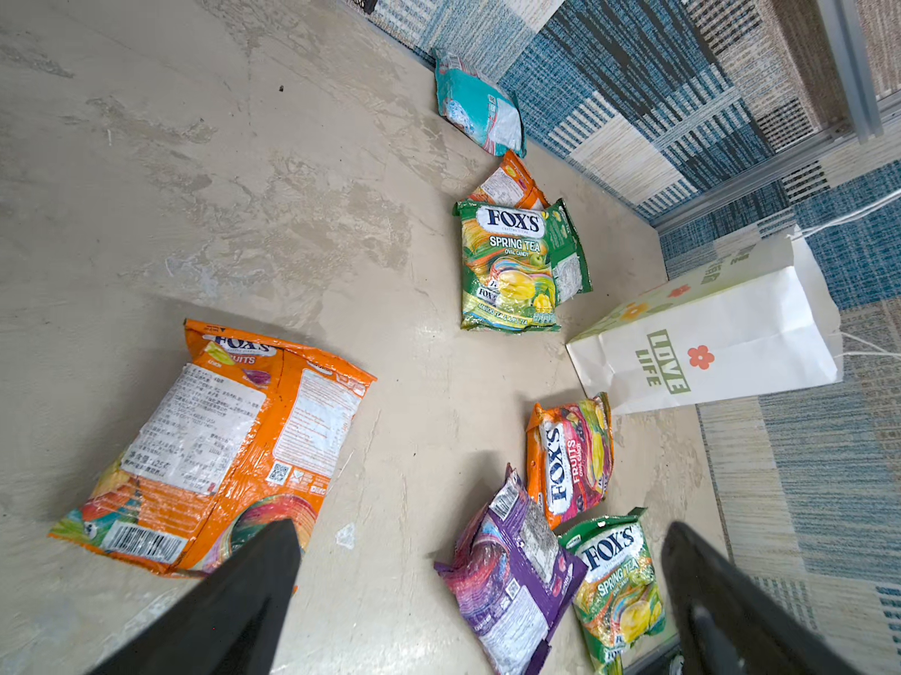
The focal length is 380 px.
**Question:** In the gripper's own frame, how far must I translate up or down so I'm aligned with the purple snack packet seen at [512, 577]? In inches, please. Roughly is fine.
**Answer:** down by 10 in

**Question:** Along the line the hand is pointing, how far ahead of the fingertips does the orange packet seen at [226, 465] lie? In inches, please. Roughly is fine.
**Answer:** approx. 4 in

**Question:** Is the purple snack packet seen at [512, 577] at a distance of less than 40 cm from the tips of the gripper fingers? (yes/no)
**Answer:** yes

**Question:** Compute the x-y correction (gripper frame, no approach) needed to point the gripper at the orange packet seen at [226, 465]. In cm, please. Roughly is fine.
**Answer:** left by 15 cm, then down by 8 cm

